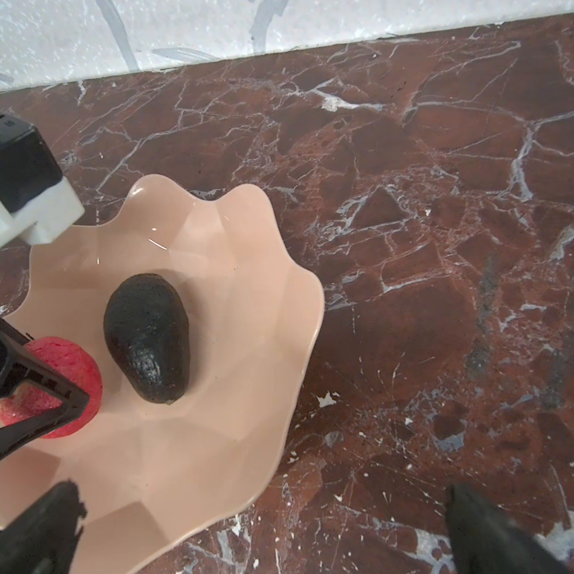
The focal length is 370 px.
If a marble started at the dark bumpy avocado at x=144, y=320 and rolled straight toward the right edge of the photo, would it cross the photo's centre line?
Yes
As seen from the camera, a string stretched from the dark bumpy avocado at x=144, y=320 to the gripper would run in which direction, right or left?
Right
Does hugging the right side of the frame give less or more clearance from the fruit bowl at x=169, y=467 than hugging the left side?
More
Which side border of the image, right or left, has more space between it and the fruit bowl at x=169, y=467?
Right
